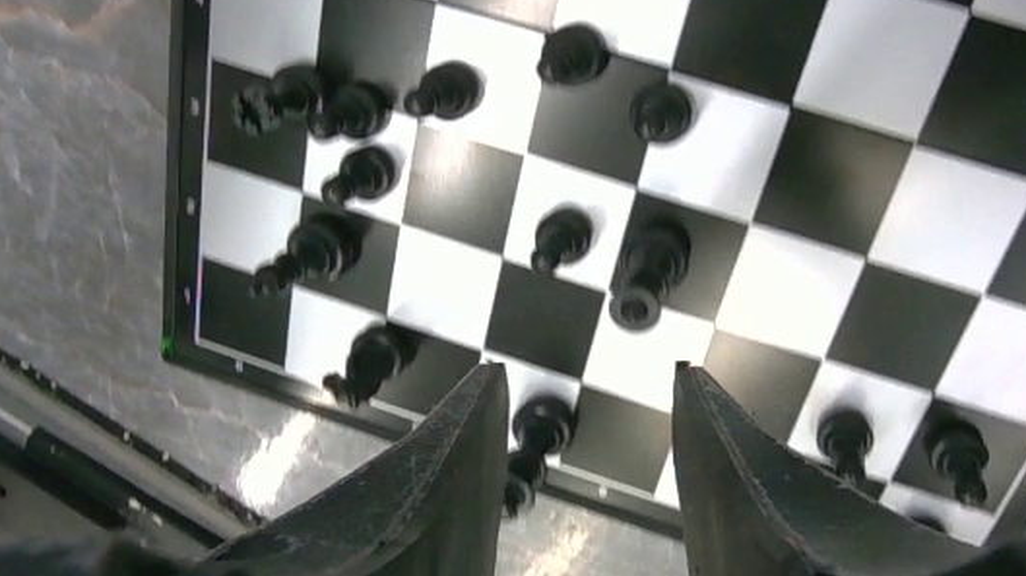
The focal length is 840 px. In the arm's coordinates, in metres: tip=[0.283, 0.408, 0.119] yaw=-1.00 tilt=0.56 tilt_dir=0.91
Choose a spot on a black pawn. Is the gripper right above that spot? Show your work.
Black pawn: pixel (652, 272)
Spot straight below the gripper: (649, 249)
Offset right in the image: about 0.001 m
Offset up in the image: about -0.006 m
Image right, in the arm's axes = (cos(yaw), sin(yaw)) = (cos(-1.00), sin(-1.00)) = (0.540, -0.841)
Image up, in the arm's axes = (-sin(yaw), cos(yaw)) = (0.841, 0.540)
Move = offset right * image right + offset up * image up = 0.001 * (0.540, -0.841) + (-0.006) * (0.841, 0.540) = (-0.005, -0.004) m
Goal = tip + move = (0.283, 0.408) + (-0.005, -0.004) = (0.278, 0.404) m
Distance to move = sqrt((-0.005)^2 + (-0.004)^2) = 0.006 m
Lined up (within 0.02 m)? 0.006 < 0.02, so yes
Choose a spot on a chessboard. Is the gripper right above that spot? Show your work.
Chessboard: pixel (970, 39)
Spot straight below the gripper: (649, 249)
Offset right in the image: about 0.074 m
Offset up in the image: about 0.054 m
Image right, in the arm's axes = (cos(yaw), sin(yaw)) = (cos(-1.00), sin(-1.00)) = (0.540, -0.841)
Image up, in the arm's axes = (-sin(yaw), cos(yaw)) = (0.841, 0.540)
Move = offset right * image right + offset up * image up = 0.074 * (0.540, -0.841) + 0.054 * (0.841, 0.540) = (0.085, -0.033) m
Goal = tip + move = (0.283, 0.408) + (0.085, -0.033) = (0.368, 0.375) m
Distance to move = sqrt(0.085^2 + (-0.033)^2) = 0.091 m
Lined up (within 0.02 m)? 0.091 >= 0.02, so no
